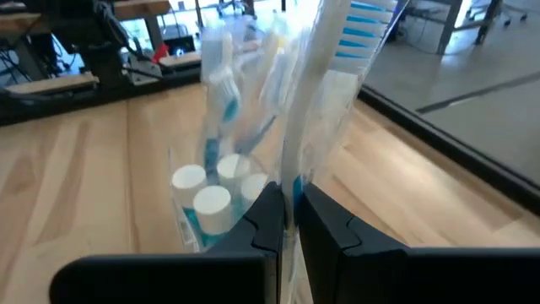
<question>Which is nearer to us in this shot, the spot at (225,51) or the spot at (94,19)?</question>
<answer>Comparing how far the spot at (225,51) and the spot at (94,19) are from the camera, the nearer is the spot at (225,51).</answer>
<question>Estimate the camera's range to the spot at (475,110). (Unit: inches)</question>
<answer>From the lens, the spot at (475,110) is about 74.7 in away.</answer>
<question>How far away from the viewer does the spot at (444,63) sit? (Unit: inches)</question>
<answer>In camera coordinates, the spot at (444,63) has a depth of 99.9 in.</answer>
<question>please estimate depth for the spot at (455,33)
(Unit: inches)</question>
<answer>Along the camera's viewing axis, the spot at (455,33) is 114.5 in out.</answer>
